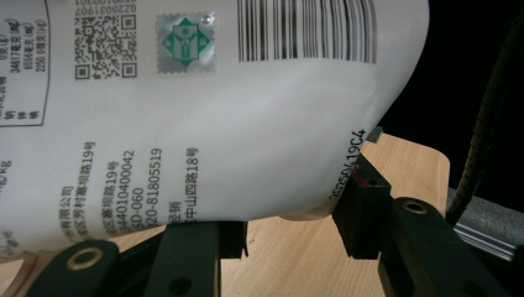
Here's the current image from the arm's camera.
If the arm on the image's right takes whichever of the two is further right, which does it take, the black barcode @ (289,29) or the QR code?
=> the black barcode
If the robot pushed the black barcode sideways toward the QR code, would it push to the right or left, as seen by the camera?
=> left
